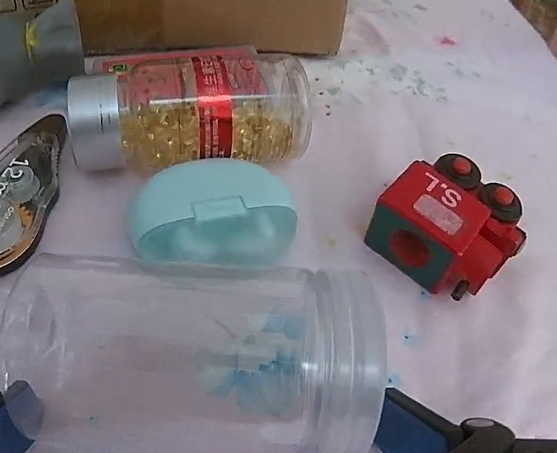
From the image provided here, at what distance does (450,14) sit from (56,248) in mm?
346

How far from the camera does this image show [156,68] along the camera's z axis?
18.4 centimetres

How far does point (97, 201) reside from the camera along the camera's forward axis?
0.630 feet

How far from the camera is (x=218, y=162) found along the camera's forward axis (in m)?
0.186

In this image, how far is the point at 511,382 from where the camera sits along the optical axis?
16.4cm

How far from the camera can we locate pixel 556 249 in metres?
0.212

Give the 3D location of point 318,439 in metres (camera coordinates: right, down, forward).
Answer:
(0.011, 0.051, 0.115)

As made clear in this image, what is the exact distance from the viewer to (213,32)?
26.0cm

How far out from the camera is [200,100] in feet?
0.591

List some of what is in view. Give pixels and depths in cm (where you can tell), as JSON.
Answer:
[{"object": "red toy train", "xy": [451, 228], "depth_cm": 17.1}, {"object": "correction tape", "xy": [1, 214], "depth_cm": 16.9}, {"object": "capsule bottle", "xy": [192, 112], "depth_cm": 18.0}, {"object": "teal case", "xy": [212, 221], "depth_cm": 16.6}, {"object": "clear empty jar", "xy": [198, 358]}]

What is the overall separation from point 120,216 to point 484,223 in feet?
0.450

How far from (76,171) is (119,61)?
7.7 centimetres

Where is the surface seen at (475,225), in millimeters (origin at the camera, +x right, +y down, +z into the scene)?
(71, -2, 174)

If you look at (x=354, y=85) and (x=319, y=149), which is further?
(x=354, y=85)

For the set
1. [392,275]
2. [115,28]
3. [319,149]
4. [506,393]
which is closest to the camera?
[506,393]

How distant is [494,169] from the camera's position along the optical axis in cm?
24.2

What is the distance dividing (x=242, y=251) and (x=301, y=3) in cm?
15.2
